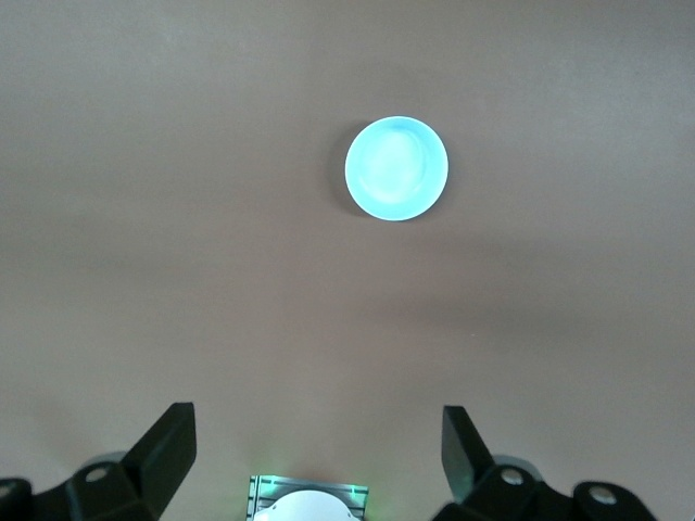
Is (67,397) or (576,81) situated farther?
(67,397)

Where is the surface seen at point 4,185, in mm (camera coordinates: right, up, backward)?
(-435, 97, -524)

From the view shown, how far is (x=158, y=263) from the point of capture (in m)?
0.557

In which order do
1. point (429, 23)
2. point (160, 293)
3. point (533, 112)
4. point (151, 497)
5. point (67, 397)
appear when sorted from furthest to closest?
1. point (67, 397)
2. point (160, 293)
3. point (533, 112)
4. point (429, 23)
5. point (151, 497)

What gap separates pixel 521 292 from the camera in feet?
1.884

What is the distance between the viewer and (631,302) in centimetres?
57.8

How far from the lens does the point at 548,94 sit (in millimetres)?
503

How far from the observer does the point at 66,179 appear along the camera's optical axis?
0.523 m

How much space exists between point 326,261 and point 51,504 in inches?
18.29

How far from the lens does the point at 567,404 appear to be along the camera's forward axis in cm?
62.3

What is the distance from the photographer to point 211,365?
1.976 feet

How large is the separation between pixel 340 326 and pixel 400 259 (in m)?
0.125

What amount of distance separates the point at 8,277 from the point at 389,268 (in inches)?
20.19

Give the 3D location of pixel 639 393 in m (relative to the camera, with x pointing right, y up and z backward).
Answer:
(0.430, -0.196, -0.619)

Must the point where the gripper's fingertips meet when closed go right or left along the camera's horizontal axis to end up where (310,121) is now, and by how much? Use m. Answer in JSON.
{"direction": "left", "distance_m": 0.038}

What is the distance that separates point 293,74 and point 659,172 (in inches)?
18.67

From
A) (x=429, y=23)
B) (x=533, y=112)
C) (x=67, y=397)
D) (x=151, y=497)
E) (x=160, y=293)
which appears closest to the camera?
(x=151, y=497)

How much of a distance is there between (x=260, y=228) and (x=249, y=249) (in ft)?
0.105

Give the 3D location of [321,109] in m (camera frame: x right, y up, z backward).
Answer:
(-0.034, 0.184, -0.505)

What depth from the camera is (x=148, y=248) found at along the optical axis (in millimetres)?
551

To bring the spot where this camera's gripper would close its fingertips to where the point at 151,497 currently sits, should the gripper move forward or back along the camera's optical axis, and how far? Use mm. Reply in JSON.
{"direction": "back", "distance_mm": 47}

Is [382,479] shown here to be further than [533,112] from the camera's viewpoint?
Yes

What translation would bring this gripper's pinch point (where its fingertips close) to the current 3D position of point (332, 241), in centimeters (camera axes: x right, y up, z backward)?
(-1.2, 8.7, -38.9)

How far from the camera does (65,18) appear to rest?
1.543 feet

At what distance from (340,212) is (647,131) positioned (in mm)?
395

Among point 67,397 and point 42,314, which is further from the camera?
point 67,397

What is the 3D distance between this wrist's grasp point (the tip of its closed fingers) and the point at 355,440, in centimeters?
52.2
